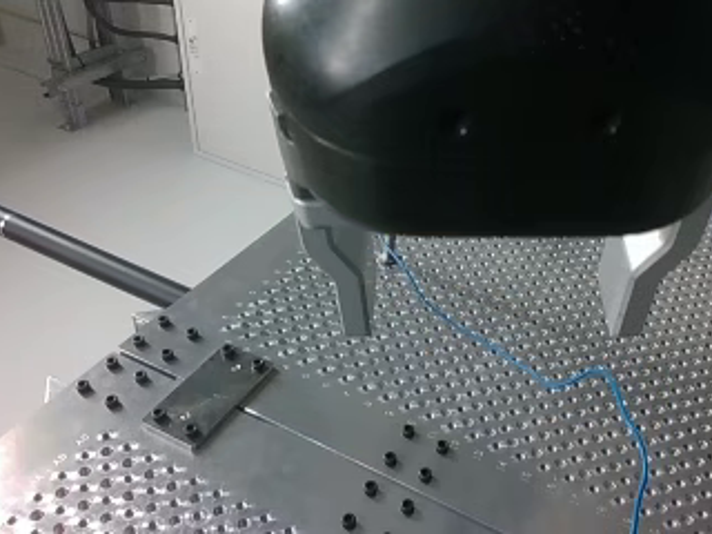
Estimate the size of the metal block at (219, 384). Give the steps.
True size ≈ 9.3 cm
Edges: (168, 436), (248, 356)
Size in the image = √((248 - 168)² + (436 - 356)²) = 113 px
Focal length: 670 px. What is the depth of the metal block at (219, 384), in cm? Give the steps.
Depth = focal length · true size / size in the image = 670 · 9.3 / 113 = 55.1 cm
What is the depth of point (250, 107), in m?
1.89
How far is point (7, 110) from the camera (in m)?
2.18
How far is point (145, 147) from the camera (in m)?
2.09
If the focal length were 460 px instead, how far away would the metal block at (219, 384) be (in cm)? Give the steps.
Depth = focal length · true size / size in the image = 460 · 9.3 / 113 = 37.9 cm
